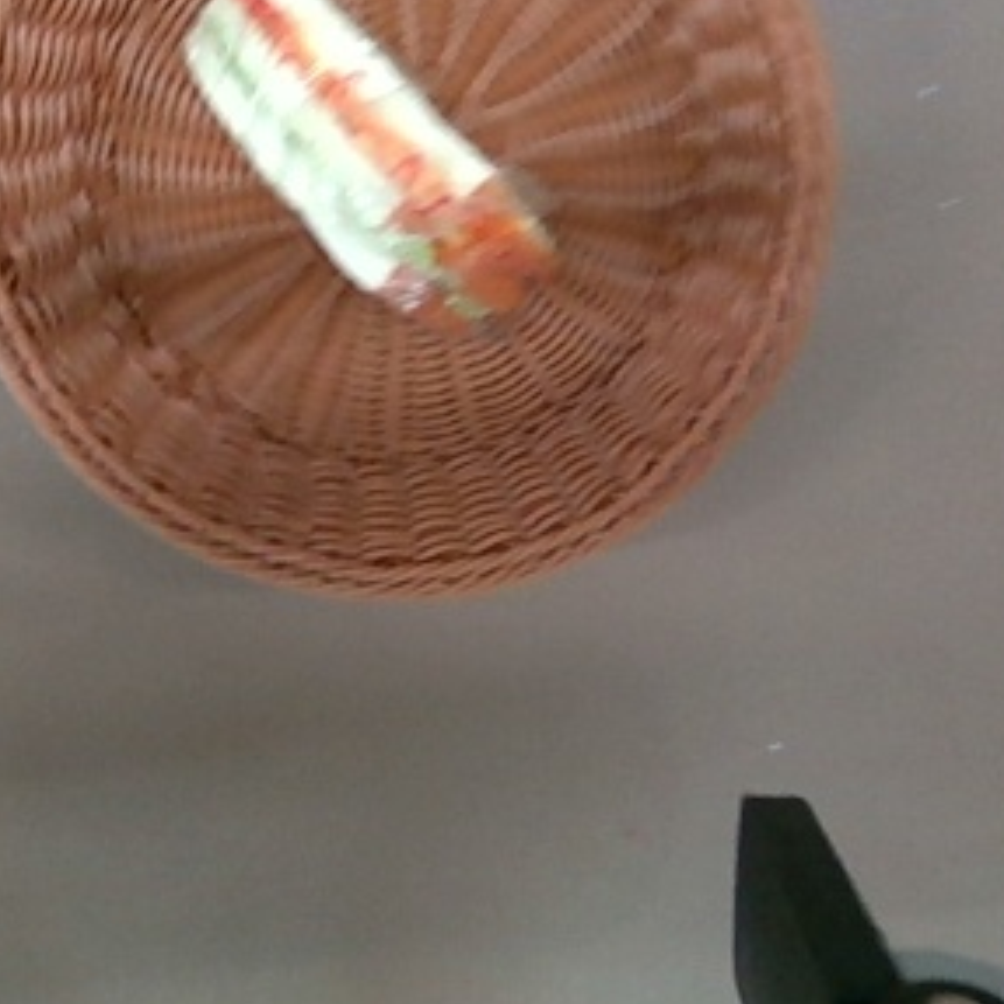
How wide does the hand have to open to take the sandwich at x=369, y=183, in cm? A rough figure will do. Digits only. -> 5
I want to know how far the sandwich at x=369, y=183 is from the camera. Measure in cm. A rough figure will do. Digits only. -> 39
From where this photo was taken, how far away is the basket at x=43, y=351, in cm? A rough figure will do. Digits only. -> 47
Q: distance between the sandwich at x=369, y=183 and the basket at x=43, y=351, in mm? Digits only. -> 152
